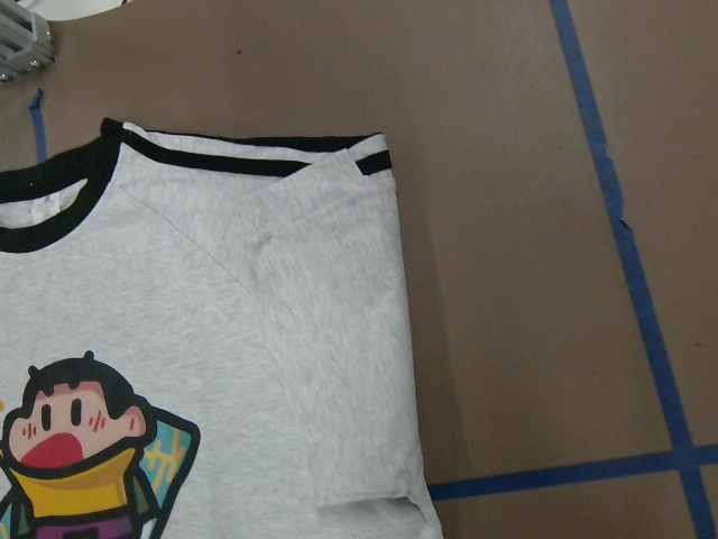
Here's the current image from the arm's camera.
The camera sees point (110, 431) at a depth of 37.0 centimetres.
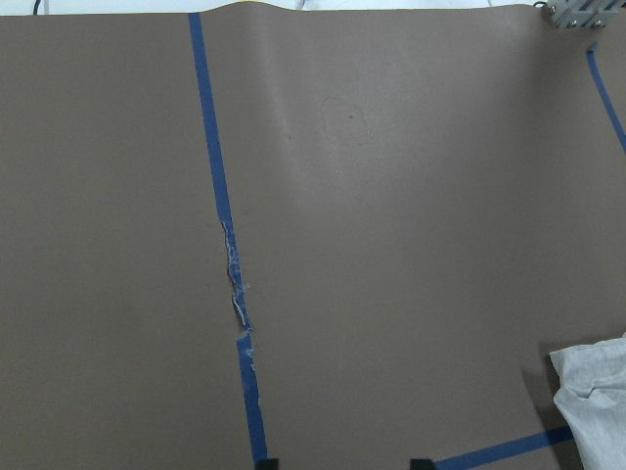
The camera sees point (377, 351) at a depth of 33.6 centimetres.
